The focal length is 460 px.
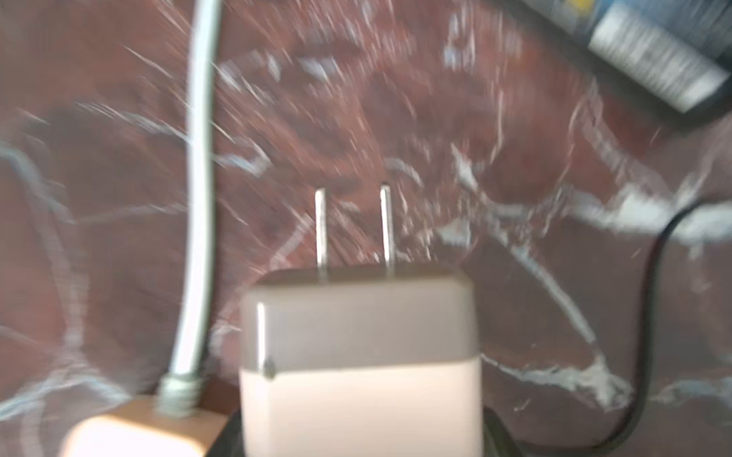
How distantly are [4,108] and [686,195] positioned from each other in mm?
309

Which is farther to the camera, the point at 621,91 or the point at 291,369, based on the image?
the point at 621,91

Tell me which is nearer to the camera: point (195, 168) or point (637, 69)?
point (637, 69)

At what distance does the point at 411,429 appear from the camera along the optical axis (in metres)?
0.079

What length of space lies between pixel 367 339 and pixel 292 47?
0.166 m

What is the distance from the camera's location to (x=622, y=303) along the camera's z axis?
0.186 m

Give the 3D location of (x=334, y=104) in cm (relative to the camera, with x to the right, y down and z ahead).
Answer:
(-1.5, -5.3, 20.3)

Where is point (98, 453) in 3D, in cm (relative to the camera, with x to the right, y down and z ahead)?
(-8.9, 6.8, 16.0)

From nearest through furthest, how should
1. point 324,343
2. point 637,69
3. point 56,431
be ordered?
point 324,343, point 637,69, point 56,431

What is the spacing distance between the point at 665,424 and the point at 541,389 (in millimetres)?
45

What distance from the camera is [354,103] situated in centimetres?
20.3

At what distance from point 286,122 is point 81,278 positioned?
0.107 metres

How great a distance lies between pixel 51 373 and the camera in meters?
0.195

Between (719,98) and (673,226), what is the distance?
5.5 cm

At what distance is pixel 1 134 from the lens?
21.0cm

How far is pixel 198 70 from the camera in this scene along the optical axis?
0.205 m

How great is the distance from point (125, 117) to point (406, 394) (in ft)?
0.626

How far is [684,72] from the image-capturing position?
0.151 meters

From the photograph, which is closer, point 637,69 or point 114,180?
point 637,69

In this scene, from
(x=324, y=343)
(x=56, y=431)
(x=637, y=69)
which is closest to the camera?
(x=324, y=343)

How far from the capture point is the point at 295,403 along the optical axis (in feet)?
0.257

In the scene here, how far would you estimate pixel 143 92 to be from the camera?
20.9 centimetres

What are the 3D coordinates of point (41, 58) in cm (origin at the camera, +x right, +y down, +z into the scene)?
(-15.9, -7.8, 21.5)
